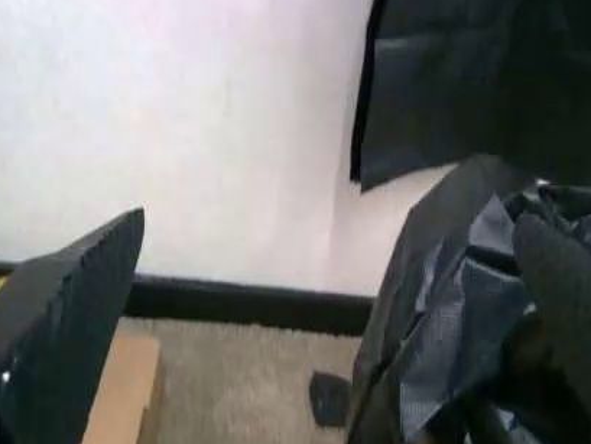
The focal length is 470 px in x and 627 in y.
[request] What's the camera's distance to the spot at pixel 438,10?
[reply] 15.7 inches
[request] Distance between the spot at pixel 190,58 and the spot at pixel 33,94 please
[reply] 6.4 inches
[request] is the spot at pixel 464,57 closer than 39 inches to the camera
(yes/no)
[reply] yes
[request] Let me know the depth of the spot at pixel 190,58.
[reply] 18.1 inches
